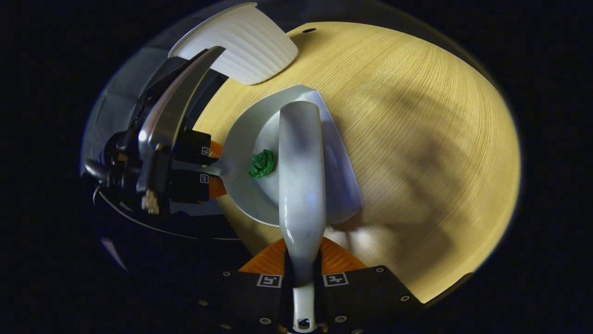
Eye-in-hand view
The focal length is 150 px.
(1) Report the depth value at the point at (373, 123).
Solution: 16.5cm
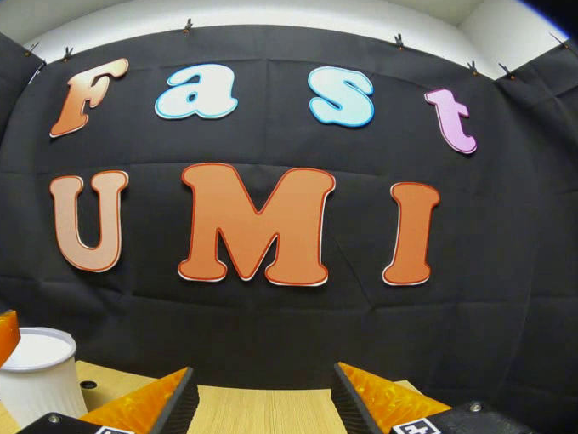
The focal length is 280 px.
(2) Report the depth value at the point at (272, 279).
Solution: 58.4cm
